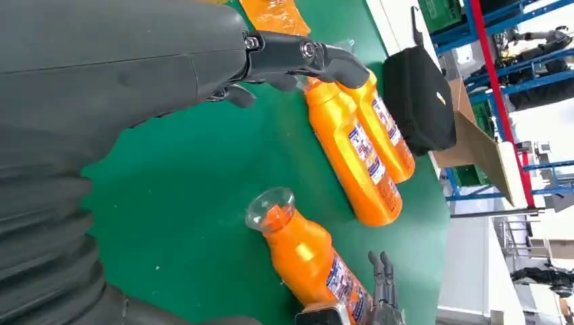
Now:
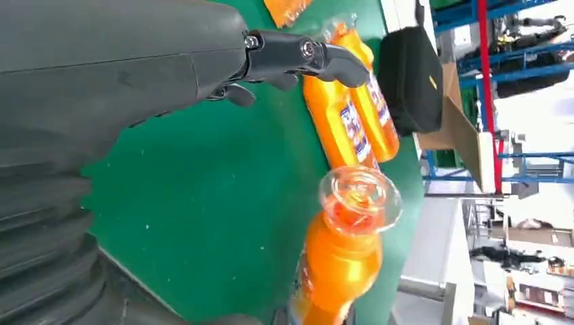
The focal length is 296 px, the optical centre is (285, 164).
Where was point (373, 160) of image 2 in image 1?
[389, 181]
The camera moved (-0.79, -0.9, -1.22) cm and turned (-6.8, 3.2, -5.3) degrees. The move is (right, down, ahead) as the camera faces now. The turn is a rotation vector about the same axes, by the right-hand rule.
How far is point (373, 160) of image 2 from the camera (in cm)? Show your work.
In image 1: (389, 181)
Lens distortion: small
Corrected for the turn = (389, 181) rotated by (6.8, -3.2, 5.3) degrees = (370, 154)
Shift in y = 154 − 160 = -6 px, too small to triangulate
Depth ≈ 51.9 cm
